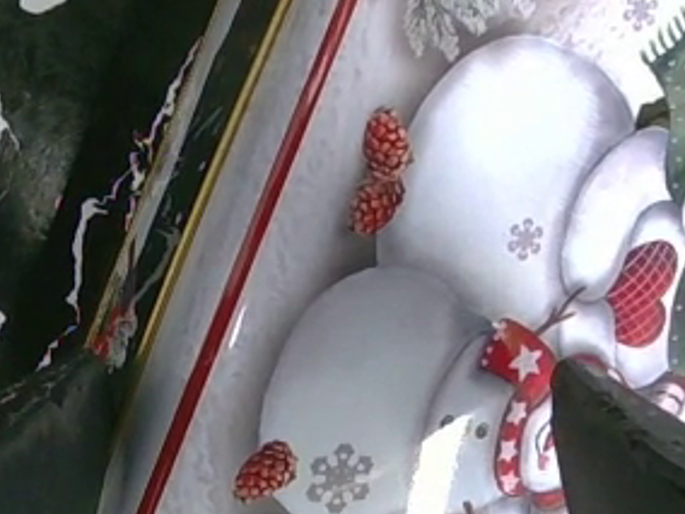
From where this photo was taken, how far away is point (623, 56) (inches)? Leave out the unit.
6.1
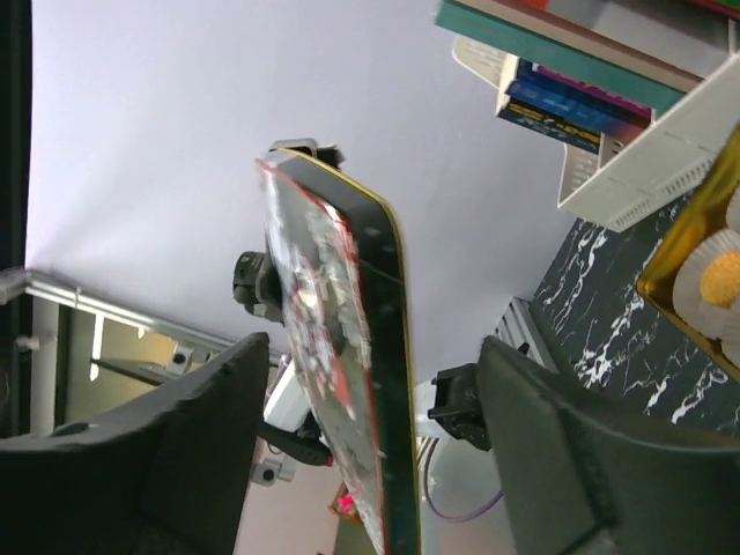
From where this photo was taken, how far away is point (564, 189) (inches)? Leave out the unit.
22.6
